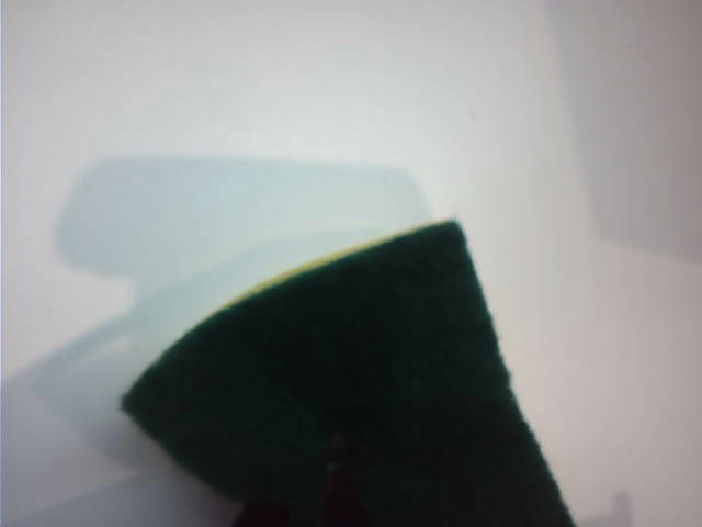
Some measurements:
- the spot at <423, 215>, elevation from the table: 0.0 centimetres
